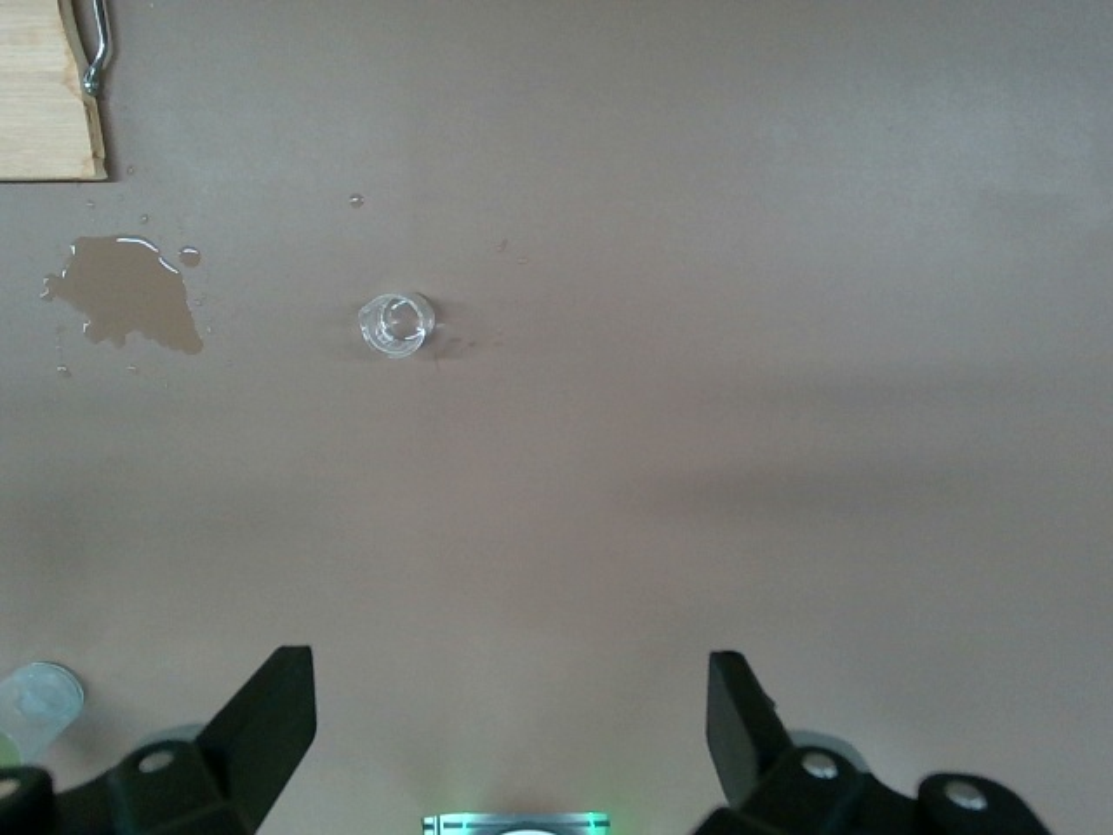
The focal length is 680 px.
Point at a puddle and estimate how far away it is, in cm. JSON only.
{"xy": [117, 279], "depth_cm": 55.7}
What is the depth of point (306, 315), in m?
0.569
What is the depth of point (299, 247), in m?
0.554
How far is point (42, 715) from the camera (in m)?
0.607
